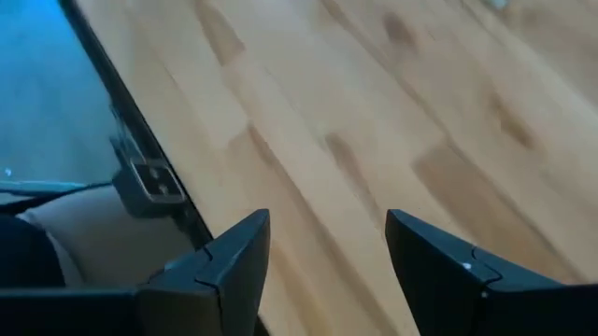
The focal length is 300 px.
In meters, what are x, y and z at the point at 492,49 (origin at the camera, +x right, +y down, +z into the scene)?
(0.157, -0.100, 0.250)

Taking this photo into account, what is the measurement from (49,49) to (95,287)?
153.2cm

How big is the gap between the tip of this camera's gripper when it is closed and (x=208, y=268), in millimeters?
55

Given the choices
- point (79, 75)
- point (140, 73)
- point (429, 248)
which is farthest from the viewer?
point (79, 75)

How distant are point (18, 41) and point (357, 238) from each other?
2.15 m

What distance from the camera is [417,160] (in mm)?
255

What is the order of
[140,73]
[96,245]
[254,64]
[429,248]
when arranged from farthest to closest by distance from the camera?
1. [96,245]
2. [140,73]
3. [254,64]
4. [429,248]

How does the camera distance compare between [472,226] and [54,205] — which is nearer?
[472,226]

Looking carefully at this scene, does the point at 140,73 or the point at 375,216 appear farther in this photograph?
the point at 140,73

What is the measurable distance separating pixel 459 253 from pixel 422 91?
0.22m

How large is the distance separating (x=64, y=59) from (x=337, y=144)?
1781 mm

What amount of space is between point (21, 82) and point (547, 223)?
7.036 feet

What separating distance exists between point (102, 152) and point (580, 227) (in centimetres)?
159.1

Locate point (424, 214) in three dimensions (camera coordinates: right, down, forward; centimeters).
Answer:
(9.8, 3.8, 24.9)

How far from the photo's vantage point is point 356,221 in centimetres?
26.2

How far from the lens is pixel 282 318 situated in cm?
26.8

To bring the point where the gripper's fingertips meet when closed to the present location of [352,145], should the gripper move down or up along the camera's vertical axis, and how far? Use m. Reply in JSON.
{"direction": "up", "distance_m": 0.039}

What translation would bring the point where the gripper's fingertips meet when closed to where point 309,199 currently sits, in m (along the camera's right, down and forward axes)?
(-0.006, 0.010, 0.165)

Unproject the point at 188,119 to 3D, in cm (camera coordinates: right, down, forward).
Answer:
(-12.2, -5.1, 31.6)

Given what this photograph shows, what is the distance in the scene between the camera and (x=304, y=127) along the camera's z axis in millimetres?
283

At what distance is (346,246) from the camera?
0.26 meters

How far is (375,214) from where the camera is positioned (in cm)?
25.9

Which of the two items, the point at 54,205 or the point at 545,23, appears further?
the point at 54,205

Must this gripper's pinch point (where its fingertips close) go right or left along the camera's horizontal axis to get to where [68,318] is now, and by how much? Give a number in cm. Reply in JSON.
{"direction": "left", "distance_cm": 3.8}

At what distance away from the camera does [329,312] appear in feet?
0.85

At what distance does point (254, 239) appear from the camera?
8.2 centimetres

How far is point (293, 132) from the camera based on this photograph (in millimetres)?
286
